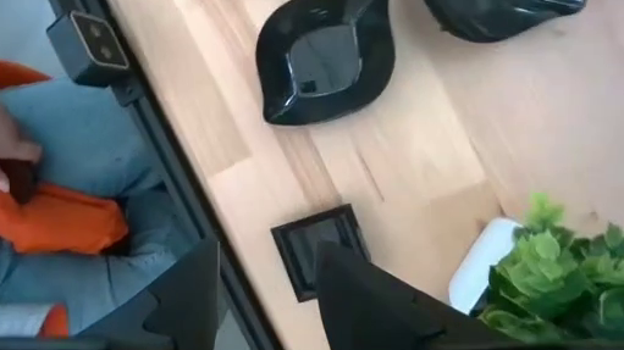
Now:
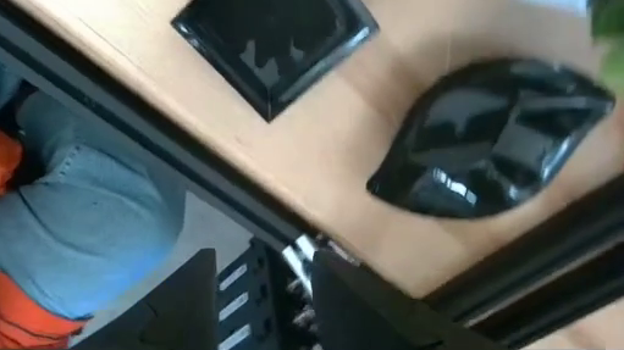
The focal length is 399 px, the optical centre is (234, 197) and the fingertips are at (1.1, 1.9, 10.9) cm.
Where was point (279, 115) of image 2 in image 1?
[306, 300]
